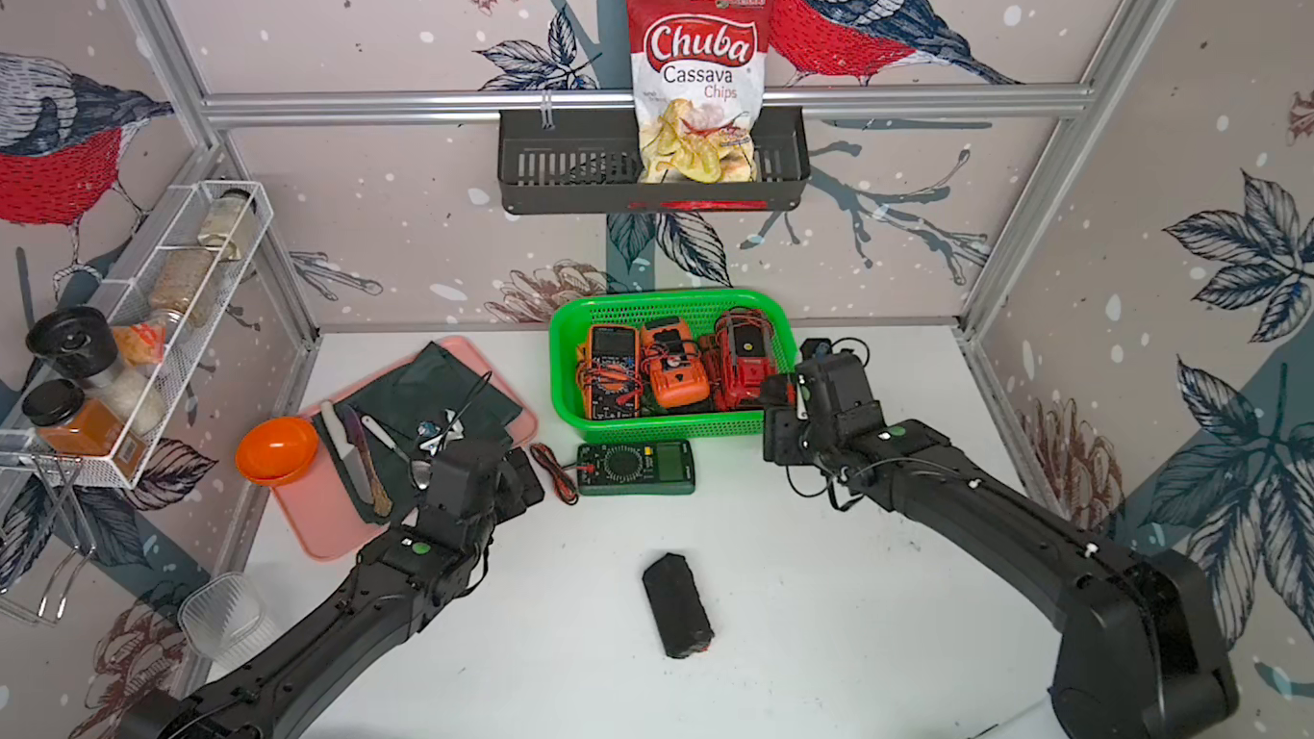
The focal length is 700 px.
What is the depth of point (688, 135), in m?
0.863
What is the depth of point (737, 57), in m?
0.839
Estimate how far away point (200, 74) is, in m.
0.917
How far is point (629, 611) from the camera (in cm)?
90.3
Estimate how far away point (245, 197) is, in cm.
89.9
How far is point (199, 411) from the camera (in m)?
0.977
